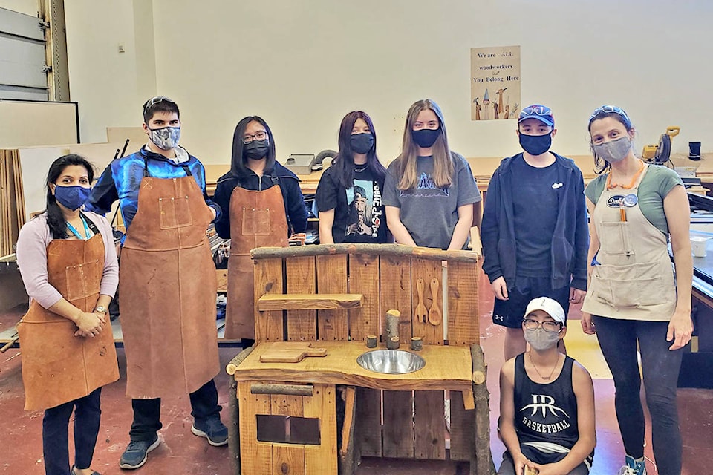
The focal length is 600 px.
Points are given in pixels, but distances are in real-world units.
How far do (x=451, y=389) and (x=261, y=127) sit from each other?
4.64 feet

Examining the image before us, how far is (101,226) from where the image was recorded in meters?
2.25

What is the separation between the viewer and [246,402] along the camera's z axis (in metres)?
2.01

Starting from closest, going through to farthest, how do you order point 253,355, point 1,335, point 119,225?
point 253,355, point 1,335, point 119,225

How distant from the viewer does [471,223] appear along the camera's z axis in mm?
2586

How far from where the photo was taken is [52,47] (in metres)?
6.28

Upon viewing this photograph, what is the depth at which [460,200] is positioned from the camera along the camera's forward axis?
2.55 m

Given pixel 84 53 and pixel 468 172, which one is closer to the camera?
pixel 468 172

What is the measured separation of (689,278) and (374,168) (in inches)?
51.2

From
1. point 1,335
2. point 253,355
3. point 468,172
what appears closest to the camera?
point 253,355

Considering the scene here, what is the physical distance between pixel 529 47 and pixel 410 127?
13.4 feet

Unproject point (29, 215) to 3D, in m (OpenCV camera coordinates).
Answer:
(-2.50, -0.17, 4.54)

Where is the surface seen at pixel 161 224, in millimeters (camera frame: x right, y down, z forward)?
(-790, -53, 2412)

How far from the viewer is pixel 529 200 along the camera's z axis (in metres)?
2.38

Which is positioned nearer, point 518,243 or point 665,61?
point 518,243

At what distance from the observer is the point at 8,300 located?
4.89m

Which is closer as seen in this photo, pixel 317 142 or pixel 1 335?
pixel 1 335

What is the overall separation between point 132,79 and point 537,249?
5.10 meters

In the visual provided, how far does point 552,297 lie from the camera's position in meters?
2.38

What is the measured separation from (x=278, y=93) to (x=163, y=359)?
4.46 meters

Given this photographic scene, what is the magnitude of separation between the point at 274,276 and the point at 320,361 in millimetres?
399

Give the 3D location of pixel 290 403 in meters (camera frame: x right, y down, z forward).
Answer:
(-0.22, 0.55, 1.98)

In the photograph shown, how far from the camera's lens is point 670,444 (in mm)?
1990
